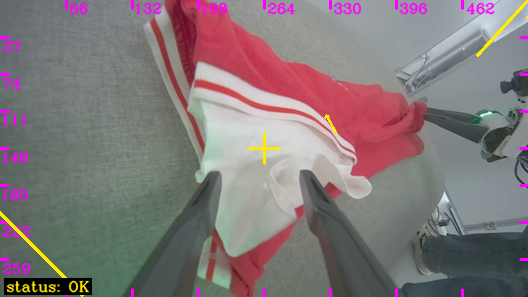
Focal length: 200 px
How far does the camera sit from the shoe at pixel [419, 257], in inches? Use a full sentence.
The distance from the camera to the shoe at pixel [419, 257] comes out to 31.4 inches.
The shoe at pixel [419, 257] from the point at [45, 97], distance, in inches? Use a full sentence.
The distance from the shoe at pixel [419, 257] to the point at [45, 97] is 43.9 inches.
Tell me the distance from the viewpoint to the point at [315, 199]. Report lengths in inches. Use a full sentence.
Seen from the camera, the point at [315, 199] lies at a depth of 3.3 inches.
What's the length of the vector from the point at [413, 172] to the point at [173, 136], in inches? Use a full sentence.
distance from the point at [413, 172] to the point at [173, 136] is roughly 16.1 inches
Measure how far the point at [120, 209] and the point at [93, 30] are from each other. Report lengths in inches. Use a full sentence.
The estimated distance from the point at [93, 30] to the point at [120, 209] is 4.5 inches.
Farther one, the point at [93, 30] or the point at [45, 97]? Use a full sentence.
Of the point at [93, 30] and the point at [45, 97], the one farther from the camera is the point at [93, 30].
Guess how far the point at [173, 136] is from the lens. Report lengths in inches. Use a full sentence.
The photo places the point at [173, 136] at a depth of 5.1 inches.
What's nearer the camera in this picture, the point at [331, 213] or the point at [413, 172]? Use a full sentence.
Comparing how far the point at [331, 213] and the point at [413, 172] are from the camera, the nearer is the point at [331, 213].
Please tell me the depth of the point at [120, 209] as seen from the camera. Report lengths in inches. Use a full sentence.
In this image, the depth of the point at [120, 209] is roughly 4.0 inches.
